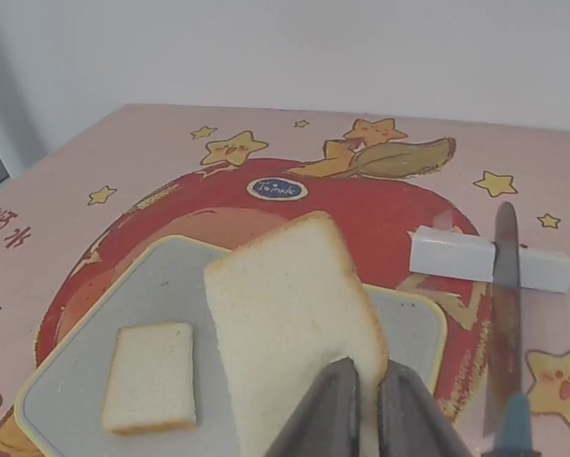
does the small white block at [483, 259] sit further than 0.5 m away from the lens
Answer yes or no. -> No.
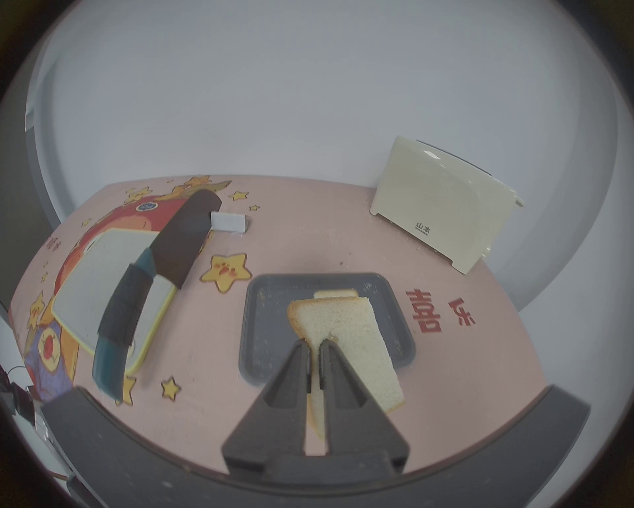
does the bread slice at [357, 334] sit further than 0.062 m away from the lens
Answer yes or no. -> Yes.
